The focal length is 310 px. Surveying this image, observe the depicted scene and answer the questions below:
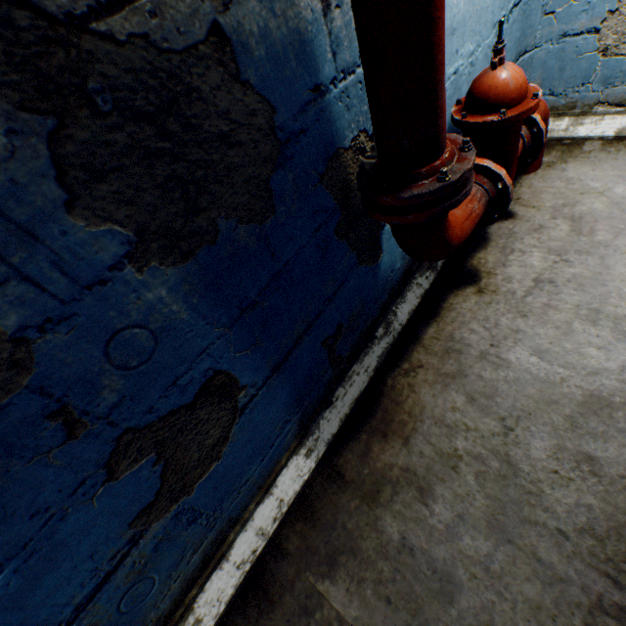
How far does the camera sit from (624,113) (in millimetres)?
2139

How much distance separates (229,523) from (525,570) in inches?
42.8

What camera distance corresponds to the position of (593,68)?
6.83ft

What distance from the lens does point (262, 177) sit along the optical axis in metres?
0.87

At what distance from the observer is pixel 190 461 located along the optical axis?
3.27 feet

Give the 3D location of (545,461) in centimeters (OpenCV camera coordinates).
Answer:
(92, 59, 124)

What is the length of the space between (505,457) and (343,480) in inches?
27.1

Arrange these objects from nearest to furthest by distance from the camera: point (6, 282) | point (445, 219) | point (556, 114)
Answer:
point (6, 282) < point (445, 219) < point (556, 114)

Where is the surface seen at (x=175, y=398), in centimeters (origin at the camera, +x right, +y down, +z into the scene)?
(-39, 24, 88)

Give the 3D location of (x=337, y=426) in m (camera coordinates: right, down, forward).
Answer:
(0.12, 0.57, 1.55)

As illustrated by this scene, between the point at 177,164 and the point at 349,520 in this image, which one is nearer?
the point at 177,164

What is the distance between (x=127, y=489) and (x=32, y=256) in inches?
25.8

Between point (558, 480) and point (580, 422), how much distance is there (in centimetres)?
27

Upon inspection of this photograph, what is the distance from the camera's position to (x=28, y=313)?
0.58 m

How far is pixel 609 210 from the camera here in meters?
1.87

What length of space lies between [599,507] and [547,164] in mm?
2235

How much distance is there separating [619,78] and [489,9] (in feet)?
3.95

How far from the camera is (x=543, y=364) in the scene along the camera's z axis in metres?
1.46

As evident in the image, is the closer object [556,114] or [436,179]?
[436,179]

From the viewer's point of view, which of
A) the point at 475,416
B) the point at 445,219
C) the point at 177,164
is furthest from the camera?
the point at 475,416

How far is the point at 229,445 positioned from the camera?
1117 millimetres

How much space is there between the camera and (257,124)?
0.81 metres

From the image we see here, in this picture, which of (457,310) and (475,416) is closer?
(475,416)
